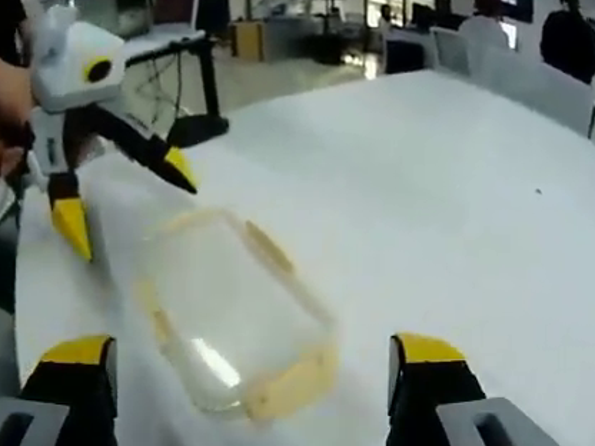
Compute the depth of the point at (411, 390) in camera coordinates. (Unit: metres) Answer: About 0.077m.
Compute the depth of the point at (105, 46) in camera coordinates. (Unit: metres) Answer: About 0.165m.
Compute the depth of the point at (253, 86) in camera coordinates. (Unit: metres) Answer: About 3.174m.
